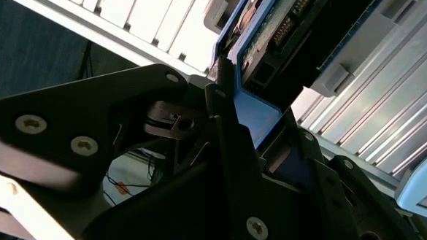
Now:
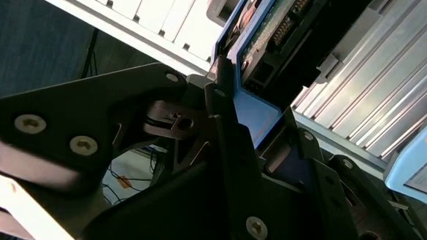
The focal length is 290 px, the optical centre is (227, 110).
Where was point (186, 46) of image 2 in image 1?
[182, 56]
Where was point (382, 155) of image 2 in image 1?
[394, 172]
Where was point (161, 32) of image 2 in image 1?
[155, 41]
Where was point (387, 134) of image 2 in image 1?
[400, 150]
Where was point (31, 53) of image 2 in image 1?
[25, 56]
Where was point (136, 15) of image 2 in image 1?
[126, 23]
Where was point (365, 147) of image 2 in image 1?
[375, 163]
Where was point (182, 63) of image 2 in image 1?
hidden
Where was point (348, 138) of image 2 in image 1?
[357, 154]
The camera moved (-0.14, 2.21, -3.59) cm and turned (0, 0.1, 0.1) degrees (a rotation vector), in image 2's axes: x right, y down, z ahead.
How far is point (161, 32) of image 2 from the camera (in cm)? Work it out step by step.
In image 1: (155, 41)
Lens distortion: small
Corrected for the turn = (155, 41) rotated by (0, -0.1, -0.1) degrees = (154, 41)
Disparity in y = 41 − 32 = 9 px, too small to triangulate
Depth by eye ≈ 42.0 cm
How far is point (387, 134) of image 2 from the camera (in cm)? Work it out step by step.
In image 1: (400, 150)
Lens distortion: small
Corrected for the turn = (400, 150) rotated by (0, -0.1, -0.1) degrees = (399, 150)
Disparity in y = 150 − 134 = 16 px
Pixels from centre = 150 − 110 = 40 px
Depth = (focal length × move down − pixels from centre × move ahead) / disparity = (290 × 2.21 − 40 × (-3.59)) / 16 = (640.9 − (-143.6)) / 16 = 784.5 / 16 = 49.0 cm
